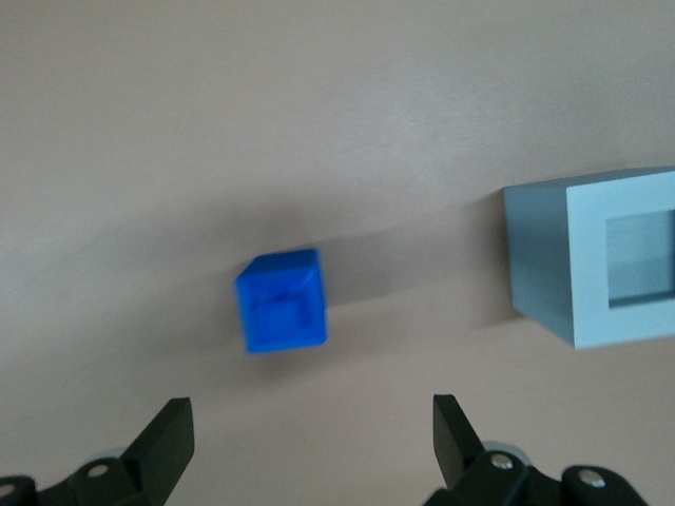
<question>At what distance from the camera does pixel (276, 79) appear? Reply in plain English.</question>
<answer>Pixel (276, 79) lies at roughly 27.7 cm from the camera.</answer>
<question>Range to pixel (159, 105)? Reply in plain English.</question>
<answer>From where the picture was taken, pixel (159, 105) is about 27.8 cm away.</answer>
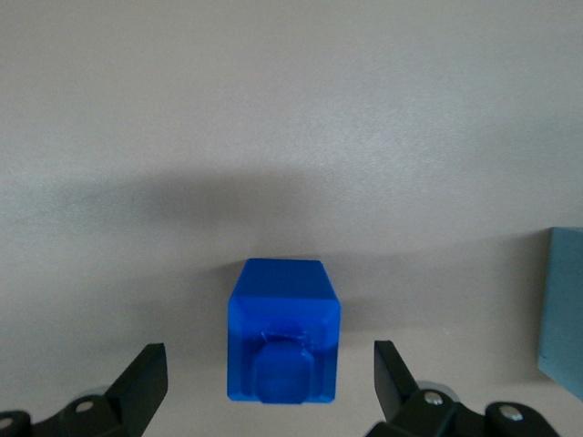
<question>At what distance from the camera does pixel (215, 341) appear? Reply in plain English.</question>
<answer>Pixel (215, 341) lies at roughly 21.8 cm from the camera.</answer>
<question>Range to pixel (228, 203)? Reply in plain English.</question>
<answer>From where the picture was taken, pixel (228, 203) is about 20.9 cm away.</answer>
